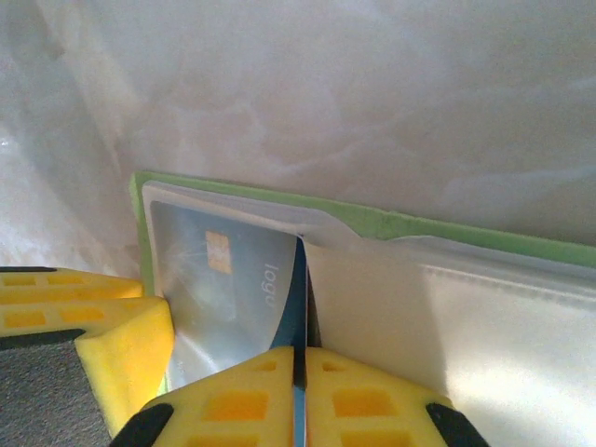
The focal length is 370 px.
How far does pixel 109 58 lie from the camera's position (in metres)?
0.103

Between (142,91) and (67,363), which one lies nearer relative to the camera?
(67,363)

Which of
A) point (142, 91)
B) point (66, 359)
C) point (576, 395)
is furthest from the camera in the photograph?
point (142, 91)

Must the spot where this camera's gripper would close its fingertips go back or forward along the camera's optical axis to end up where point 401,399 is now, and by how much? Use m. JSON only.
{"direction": "back", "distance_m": 0.028}

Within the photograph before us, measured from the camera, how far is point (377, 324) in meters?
0.074

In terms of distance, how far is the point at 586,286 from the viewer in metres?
0.053

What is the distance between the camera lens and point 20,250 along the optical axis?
0.623 feet

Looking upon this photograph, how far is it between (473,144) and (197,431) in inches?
2.51

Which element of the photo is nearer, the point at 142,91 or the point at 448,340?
the point at 448,340

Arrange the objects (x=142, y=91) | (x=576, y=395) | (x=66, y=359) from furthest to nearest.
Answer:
(x=142, y=91), (x=66, y=359), (x=576, y=395)

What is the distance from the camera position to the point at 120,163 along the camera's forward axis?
4.57 inches

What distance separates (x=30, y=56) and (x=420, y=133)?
0.447 feet

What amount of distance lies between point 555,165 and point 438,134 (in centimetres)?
1.8

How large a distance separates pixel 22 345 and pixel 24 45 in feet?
0.353

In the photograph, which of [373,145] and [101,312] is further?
[101,312]

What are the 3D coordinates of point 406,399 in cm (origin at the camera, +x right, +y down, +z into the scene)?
(1.9, 3.1, 6.5)

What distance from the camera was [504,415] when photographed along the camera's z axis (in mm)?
63

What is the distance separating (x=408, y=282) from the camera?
0.222 feet

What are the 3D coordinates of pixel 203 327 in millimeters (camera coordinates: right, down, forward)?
(-29, 31, 112)

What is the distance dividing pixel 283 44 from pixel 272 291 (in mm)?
55

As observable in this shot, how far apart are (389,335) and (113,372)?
0.211 feet

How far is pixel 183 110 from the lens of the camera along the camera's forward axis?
9.4 cm

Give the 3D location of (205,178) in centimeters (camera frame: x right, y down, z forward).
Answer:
(-2.5, -1.3, 9.7)

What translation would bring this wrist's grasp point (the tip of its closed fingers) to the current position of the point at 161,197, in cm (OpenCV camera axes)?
(-4.1, -4.4, 1.4)

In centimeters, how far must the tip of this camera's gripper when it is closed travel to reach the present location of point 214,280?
3.3

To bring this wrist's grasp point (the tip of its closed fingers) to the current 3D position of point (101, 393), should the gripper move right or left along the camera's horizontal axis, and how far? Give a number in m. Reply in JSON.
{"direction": "left", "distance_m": 0.046}

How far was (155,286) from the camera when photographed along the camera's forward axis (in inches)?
4.89
